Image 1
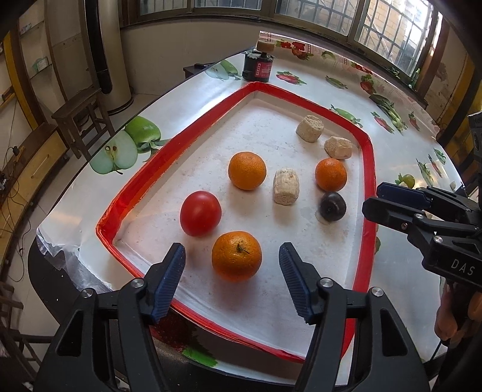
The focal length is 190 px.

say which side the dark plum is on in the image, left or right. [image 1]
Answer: Right
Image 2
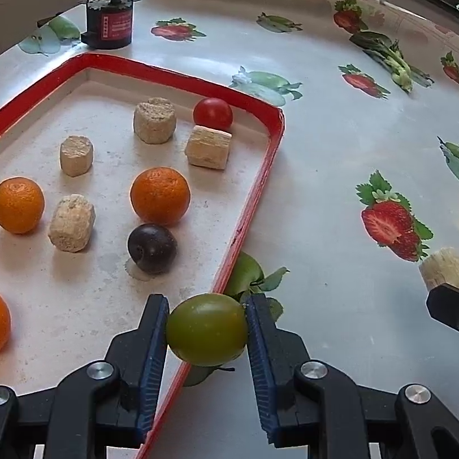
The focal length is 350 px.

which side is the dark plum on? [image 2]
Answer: Left
